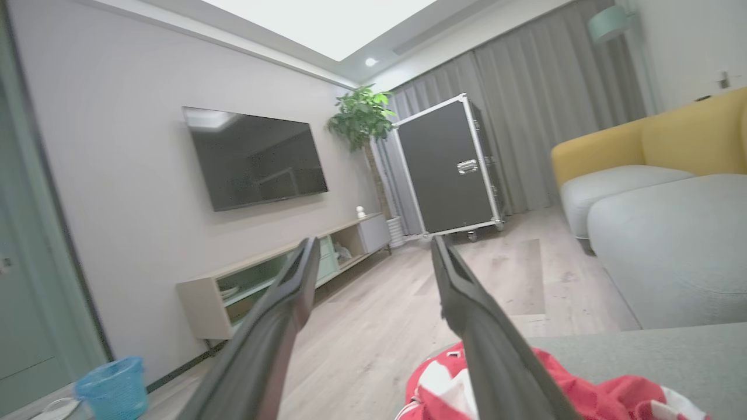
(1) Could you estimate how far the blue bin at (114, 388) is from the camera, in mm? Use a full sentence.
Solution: The camera is separated from the blue bin at (114, 388) by 1203 mm.
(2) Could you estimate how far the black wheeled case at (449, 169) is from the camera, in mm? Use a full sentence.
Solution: The camera is separated from the black wheeled case at (449, 169) by 2632 mm.
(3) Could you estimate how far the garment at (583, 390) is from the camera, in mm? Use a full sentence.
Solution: The camera is separated from the garment at (583, 390) by 228 mm.
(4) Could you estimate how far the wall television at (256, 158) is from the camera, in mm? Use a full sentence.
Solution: The camera is separated from the wall television at (256, 158) by 2253 mm.
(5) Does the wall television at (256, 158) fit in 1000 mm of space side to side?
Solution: yes
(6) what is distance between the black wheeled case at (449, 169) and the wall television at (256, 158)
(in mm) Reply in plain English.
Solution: Straight-line distance, the black wheeled case at (449, 169) to the wall television at (256, 158): 1667 mm.
